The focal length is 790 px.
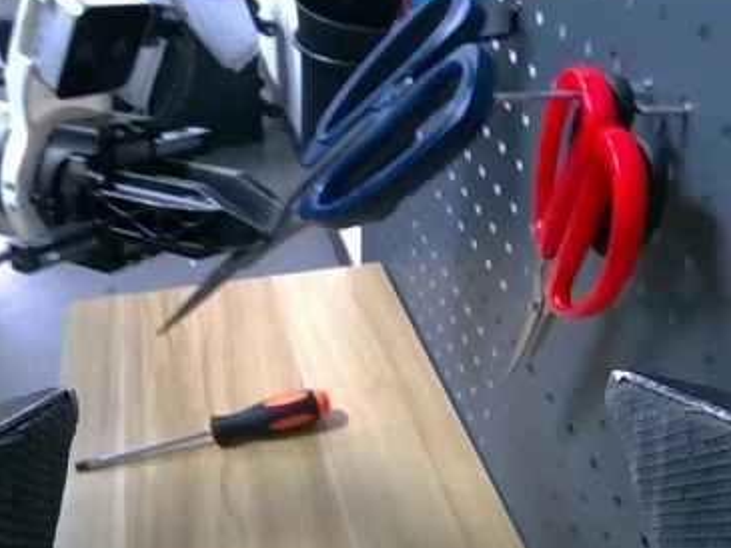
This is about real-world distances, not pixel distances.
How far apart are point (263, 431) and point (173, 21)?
11.10 inches

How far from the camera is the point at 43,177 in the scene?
355mm

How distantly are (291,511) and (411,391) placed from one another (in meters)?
0.142

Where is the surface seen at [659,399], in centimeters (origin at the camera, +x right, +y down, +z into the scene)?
(3.4, 1.5, 9.6)

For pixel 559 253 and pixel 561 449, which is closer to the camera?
pixel 559 253

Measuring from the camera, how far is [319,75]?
0.427 metres

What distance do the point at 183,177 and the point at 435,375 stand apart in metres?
0.291

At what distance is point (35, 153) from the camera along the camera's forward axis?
1.152ft

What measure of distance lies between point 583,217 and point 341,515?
0.885 feet

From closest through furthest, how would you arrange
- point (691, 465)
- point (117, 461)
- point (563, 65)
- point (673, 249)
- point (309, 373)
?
point (691, 465)
point (673, 249)
point (563, 65)
point (117, 461)
point (309, 373)

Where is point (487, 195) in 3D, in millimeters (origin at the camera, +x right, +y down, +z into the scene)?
(67, -43, 457)

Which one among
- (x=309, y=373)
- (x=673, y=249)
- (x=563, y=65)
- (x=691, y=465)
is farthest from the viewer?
(x=309, y=373)

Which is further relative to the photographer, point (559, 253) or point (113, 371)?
point (113, 371)

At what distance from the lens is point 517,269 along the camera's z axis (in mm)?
427

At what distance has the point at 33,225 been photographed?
36.0cm

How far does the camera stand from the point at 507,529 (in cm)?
46.9

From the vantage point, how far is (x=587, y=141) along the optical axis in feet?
0.926

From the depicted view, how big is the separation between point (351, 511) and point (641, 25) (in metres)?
0.314

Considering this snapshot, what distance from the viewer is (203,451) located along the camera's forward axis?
525 mm

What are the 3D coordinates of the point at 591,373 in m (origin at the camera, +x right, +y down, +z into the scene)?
(0.100, 0.044, 0.360)

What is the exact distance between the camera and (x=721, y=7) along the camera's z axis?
25.7 centimetres

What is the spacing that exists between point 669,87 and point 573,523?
22.0 centimetres

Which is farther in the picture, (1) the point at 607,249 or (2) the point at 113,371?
(2) the point at 113,371
